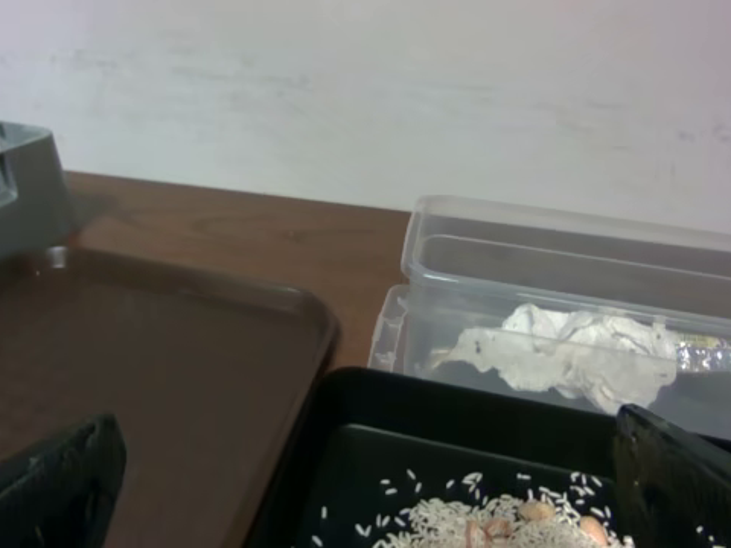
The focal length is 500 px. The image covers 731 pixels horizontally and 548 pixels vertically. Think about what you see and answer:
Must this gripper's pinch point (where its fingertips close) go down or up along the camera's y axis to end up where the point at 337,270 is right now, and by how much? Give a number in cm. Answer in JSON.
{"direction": "up", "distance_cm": 3.8}

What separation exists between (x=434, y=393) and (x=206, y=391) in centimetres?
15.1

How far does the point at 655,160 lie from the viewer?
0.56m

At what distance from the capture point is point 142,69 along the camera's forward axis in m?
0.57

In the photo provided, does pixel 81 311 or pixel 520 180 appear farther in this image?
pixel 520 180

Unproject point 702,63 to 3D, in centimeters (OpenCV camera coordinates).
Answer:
(34.6, -21.7, 50.8)

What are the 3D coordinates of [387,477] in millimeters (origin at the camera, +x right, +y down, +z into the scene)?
(13, 117, 285)

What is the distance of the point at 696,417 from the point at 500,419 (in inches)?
5.56

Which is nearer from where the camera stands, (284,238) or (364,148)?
(284,238)

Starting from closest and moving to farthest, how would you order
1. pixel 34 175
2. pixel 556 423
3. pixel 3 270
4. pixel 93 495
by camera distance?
pixel 93 495
pixel 556 423
pixel 3 270
pixel 34 175

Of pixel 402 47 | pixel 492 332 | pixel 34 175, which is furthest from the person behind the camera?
pixel 402 47

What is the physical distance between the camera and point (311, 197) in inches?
24.73

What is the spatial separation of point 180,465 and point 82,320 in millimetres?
169

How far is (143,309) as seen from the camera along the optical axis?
0.40 meters

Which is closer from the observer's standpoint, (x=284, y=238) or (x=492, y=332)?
(x=492, y=332)

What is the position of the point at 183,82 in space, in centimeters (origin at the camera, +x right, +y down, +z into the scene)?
(-21.5, -22.6, 57.6)

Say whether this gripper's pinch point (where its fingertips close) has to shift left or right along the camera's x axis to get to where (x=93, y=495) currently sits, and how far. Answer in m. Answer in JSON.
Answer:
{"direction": "left", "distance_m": 0.046}

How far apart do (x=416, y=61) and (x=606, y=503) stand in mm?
450

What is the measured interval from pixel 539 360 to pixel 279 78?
16.42 inches

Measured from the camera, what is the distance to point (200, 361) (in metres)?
0.35

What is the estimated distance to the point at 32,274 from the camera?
42.6 centimetres

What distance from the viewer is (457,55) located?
0.53 meters

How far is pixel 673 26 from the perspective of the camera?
49.5 cm

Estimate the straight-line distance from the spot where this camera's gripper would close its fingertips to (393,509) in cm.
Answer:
19.7

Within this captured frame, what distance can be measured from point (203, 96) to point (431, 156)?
28.0 centimetres

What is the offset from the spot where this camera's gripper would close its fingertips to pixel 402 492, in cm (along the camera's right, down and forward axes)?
(2.3, 8.8, 18.2)

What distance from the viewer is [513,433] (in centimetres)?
29.8
